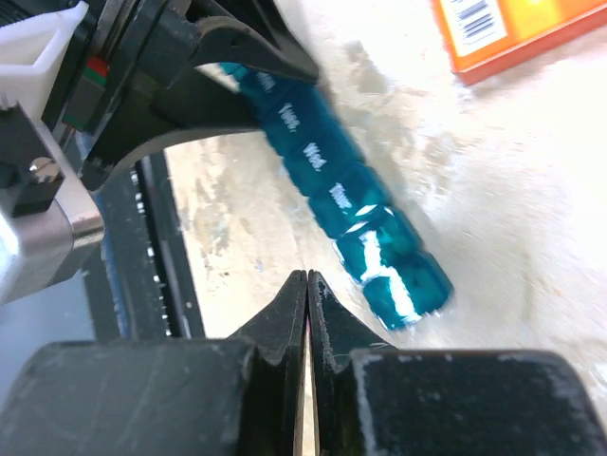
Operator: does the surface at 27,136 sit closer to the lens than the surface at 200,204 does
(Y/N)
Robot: Y.
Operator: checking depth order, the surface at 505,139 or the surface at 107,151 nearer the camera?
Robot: The surface at 107,151.
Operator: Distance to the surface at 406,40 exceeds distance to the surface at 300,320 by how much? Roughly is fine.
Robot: Around 10 cm.
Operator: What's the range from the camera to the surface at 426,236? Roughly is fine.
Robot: Around 20 cm.
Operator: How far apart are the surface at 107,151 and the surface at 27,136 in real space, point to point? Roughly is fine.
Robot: Around 6 cm.
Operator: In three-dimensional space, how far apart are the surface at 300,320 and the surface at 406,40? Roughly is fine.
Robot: Around 17 cm.
